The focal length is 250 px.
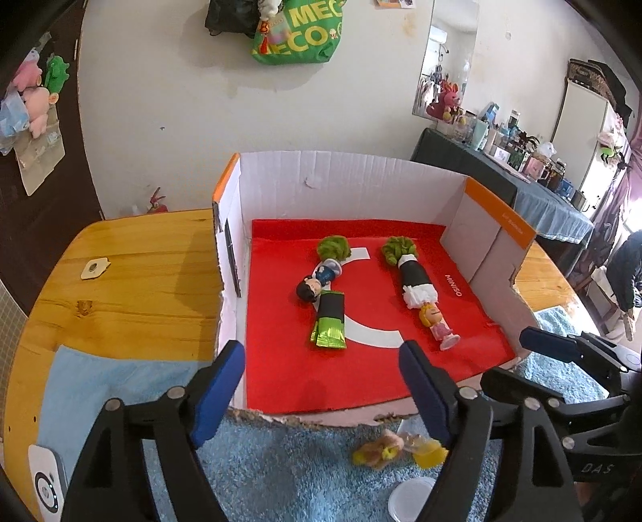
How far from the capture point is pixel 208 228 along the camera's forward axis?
30.4cm

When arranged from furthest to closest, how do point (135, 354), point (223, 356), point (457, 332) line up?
1. point (457, 332)
2. point (135, 354)
3. point (223, 356)

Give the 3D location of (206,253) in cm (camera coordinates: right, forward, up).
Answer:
(-13.7, 26.9, 2.9)

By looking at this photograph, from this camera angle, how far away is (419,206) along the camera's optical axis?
0.282 m

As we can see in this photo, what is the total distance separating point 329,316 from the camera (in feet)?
0.663

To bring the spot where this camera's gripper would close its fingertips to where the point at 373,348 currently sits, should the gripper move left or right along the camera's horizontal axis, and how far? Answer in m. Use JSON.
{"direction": "right", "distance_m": 0.043}

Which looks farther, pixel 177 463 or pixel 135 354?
pixel 135 354

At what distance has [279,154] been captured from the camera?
0.721ft

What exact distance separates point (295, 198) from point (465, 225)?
0.215 meters

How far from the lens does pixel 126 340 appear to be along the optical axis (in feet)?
0.576

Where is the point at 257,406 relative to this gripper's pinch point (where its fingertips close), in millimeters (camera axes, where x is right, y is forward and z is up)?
(-45, 21, -54)

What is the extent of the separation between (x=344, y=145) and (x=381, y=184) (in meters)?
0.988

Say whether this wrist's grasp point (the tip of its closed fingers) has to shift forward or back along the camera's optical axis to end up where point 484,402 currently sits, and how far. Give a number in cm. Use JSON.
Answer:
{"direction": "back", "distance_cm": 7.1}

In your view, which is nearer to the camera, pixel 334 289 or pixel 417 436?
pixel 417 436

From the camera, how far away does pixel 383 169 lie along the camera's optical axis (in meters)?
0.248

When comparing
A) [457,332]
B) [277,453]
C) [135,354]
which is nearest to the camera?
[277,453]

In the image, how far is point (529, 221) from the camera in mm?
694

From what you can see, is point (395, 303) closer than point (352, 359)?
No

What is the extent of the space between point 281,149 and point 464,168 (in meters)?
0.831

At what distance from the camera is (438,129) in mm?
1005

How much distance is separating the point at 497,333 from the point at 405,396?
0.132 m

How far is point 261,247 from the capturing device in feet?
0.895

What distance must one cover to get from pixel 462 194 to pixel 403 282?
0.502 ft

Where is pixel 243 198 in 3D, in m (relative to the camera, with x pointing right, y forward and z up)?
(-0.082, 0.241, 0.085)

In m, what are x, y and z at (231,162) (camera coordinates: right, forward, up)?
(-0.078, 0.185, 0.100)

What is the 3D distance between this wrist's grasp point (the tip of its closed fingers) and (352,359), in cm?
7.0

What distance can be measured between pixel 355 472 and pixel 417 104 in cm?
138.1
